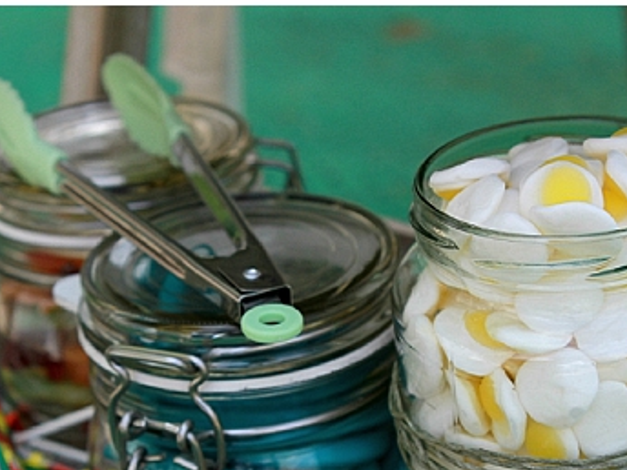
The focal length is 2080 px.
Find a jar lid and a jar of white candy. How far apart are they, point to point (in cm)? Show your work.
Jar lid: pixel (299, 252), depth ≈ 71.7 cm
Jar of white candy: pixel (571, 387), depth ≈ 60.2 cm
Gap across the image ≈ 9.1 cm
Depth gap = 71.7 - 60.2 = 11.5 cm
Straight-line distance = √(gap across the image² + depth gap²) = √(9.1² + 11.5²) = 14.7 cm
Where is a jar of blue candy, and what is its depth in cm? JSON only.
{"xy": [250, 401], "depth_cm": 67.3}
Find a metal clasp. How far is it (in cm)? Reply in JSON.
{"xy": [163, 429], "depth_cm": 66.6}
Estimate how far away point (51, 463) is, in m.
0.794
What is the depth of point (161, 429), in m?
0.668
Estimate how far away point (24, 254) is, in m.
0.781
